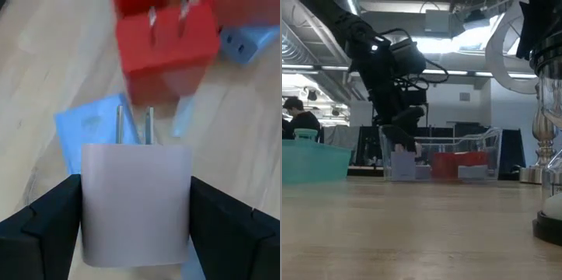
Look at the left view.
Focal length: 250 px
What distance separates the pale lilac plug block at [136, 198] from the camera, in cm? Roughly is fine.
about 9 cm
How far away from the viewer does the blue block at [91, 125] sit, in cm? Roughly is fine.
about 14 cm
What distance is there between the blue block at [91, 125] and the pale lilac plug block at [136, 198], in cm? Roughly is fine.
about 7 cm
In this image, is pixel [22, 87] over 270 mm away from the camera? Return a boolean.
false
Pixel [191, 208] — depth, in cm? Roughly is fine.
about 10 cm
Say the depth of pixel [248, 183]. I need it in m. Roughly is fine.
about 0.17 m
